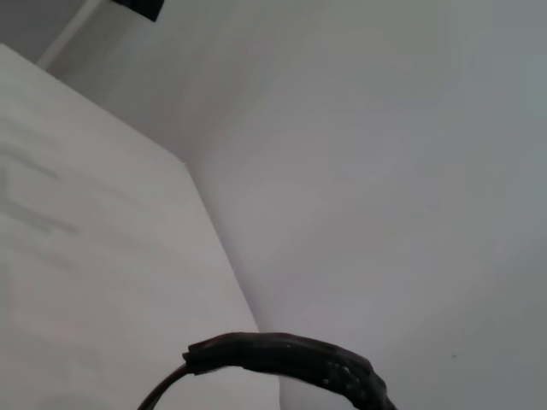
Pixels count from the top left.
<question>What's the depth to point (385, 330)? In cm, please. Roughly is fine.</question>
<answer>48cm.</answer>
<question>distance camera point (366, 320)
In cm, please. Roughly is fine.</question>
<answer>49cm.</answer>
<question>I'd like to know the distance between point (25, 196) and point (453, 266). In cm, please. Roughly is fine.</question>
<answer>36cm.</answer>
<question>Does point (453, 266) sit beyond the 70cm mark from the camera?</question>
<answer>Nope.</answer>
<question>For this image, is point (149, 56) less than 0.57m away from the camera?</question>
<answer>Nope.</answer>
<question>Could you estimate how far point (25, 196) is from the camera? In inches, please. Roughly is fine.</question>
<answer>16in.</answer>
